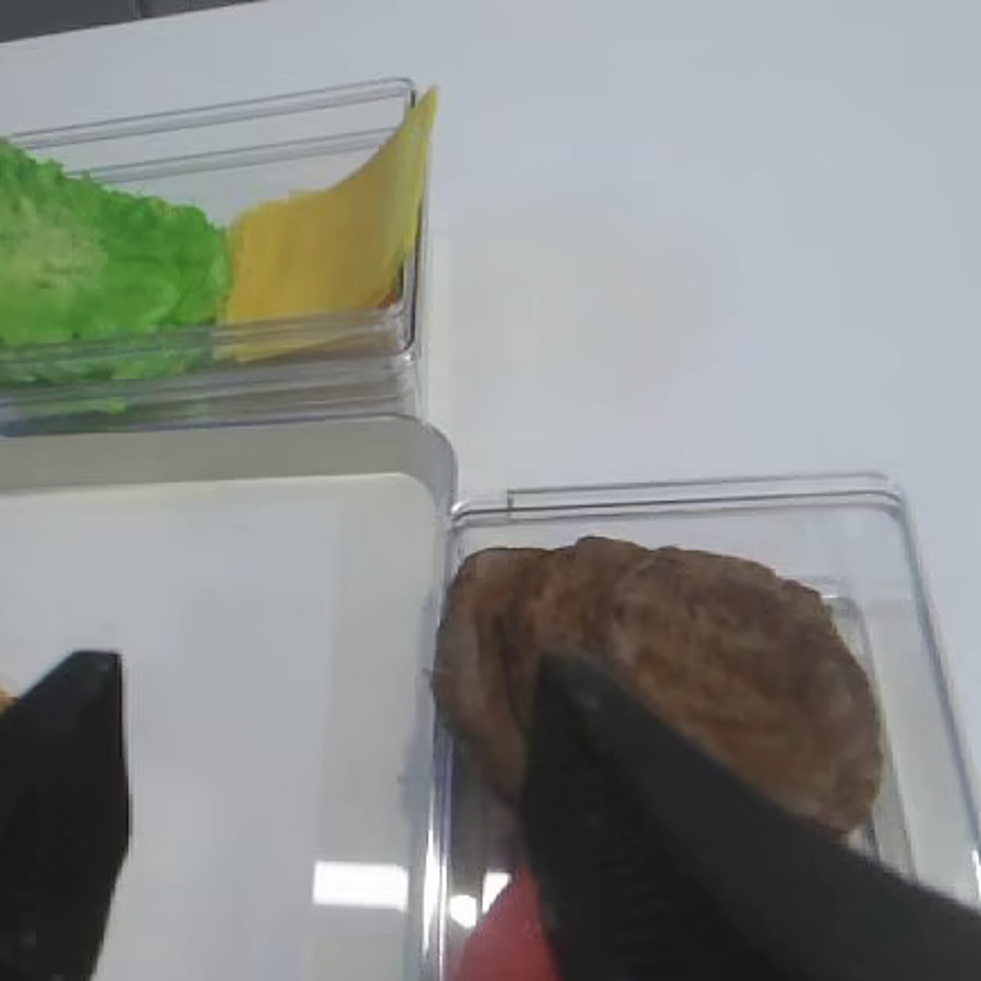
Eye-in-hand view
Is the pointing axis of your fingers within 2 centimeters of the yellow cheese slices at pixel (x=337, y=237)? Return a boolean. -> True
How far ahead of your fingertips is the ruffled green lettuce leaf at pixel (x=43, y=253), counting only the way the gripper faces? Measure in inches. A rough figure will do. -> 14 inches.
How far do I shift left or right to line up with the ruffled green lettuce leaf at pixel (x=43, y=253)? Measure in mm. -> Left: 118 millimeters.
